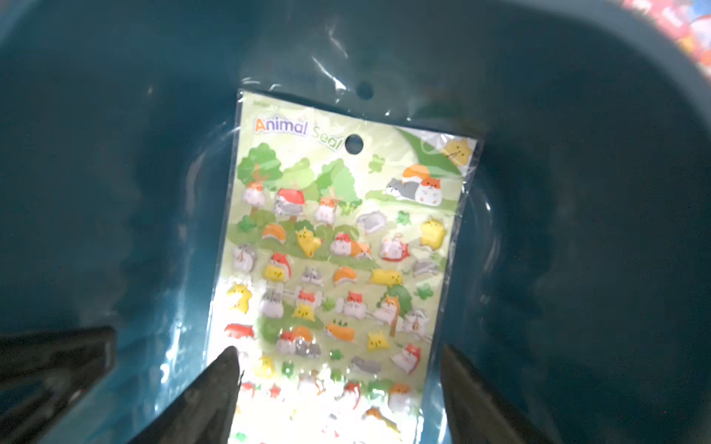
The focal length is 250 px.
**Question:** Judge whether the point at (x=407, y=390) lies more than 6.5 cm away from the camera. (Y/N)
**Answer:** Y

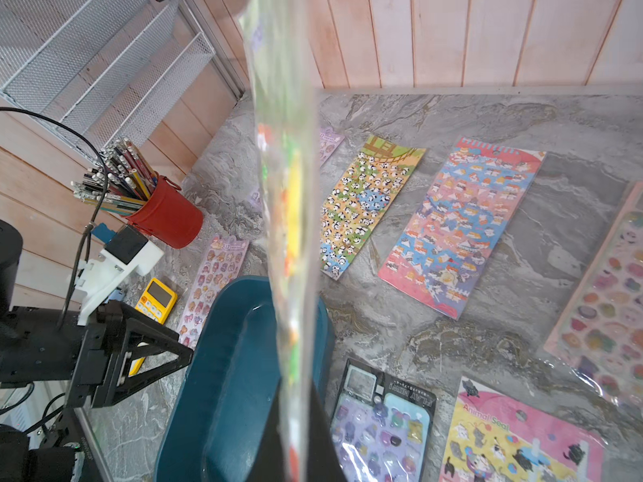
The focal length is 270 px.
**Question:** Judge whether the point at (x=137, y=89) lies more than 30 cm away from the camera. (Y/N)
**Answer:** Y

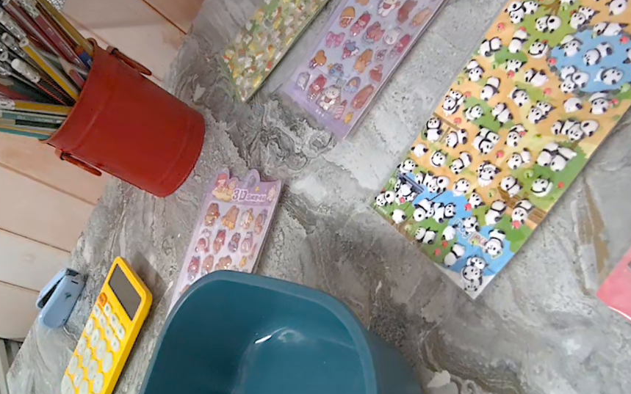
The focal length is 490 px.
**Question:** Judge whether the point at (x=347, y=30) lies more than 26 cm away from the camera. (Y/N)
**Answer:** Y

